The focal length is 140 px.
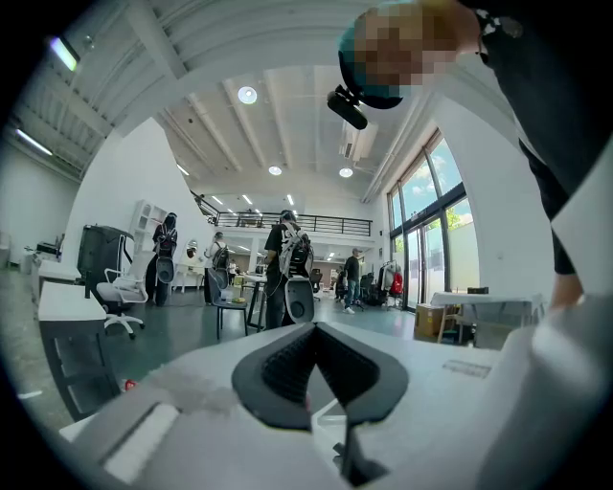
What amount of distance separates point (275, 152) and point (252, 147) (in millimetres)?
988

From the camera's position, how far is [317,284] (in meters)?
4.706

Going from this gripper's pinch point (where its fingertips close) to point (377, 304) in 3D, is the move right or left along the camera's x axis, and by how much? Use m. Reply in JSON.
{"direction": "right", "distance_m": 2.269}

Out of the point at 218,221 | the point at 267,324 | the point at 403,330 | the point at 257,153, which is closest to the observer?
the point at 267,324

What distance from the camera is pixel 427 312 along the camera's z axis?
69.96 inches

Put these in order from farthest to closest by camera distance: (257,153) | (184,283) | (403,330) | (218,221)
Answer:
(218,221)
(257,153)
(184,283)
(403,330)

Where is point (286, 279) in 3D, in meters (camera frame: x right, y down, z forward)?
(-0.215, 0.302, 1.328)

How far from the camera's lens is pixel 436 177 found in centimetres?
253.2

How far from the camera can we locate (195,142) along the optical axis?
4.388 meters

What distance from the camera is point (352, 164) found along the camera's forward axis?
16.015ft

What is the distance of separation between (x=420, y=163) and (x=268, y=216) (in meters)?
6.319

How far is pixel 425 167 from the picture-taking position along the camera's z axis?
2916mm

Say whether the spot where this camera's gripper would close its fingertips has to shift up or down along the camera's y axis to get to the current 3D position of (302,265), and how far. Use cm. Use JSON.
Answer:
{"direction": "down", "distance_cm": 12.7}

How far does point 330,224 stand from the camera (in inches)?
239.89

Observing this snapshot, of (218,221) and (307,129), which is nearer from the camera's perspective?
(307,129)

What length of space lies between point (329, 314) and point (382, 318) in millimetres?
1227

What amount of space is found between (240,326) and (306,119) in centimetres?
579.9

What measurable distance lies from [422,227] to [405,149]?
7.399 ft

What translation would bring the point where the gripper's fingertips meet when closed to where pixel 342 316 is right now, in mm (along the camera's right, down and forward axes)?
(742, 1522, 2976)

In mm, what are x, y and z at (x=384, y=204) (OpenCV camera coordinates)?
(2879, -1687, 5061)

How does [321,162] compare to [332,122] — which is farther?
[321,162]

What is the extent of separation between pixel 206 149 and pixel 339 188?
6.364 m

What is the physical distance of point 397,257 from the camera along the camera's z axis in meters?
4.377

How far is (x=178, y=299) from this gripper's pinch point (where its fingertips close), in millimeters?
3626

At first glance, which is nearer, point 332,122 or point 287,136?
point 332,122

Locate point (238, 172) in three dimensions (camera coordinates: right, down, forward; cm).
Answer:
(-371.4, -391.0, 651.6)

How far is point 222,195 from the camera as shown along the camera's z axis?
6971 mm
